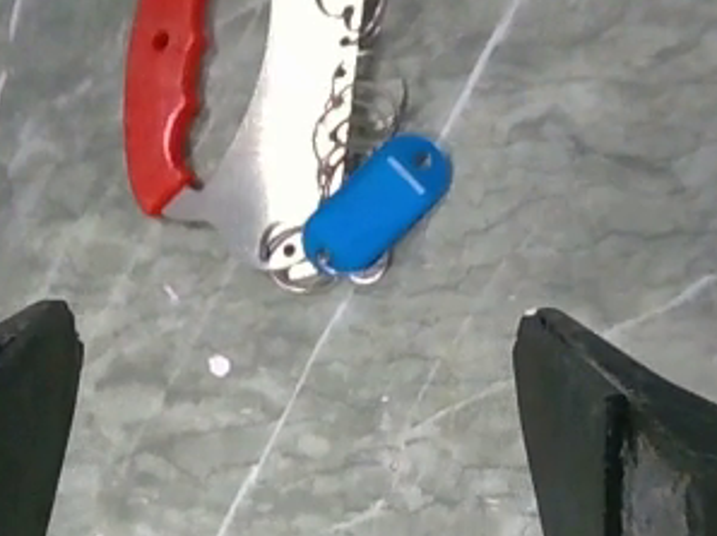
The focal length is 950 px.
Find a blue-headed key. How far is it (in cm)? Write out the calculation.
Location: (388, 195)
Endpoints: (318, 264), (437, 145)
Apparent size = √((437 - 318)² + (264 - 145)²) = 168 px
True size ≈ 4.8 cm
Depth = focal length · true size / apparent size = 950 · 4.8 / 168 = 27.1 cm
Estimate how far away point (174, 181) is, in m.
0.30
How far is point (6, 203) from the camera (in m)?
0.34
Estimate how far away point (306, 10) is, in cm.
29.6
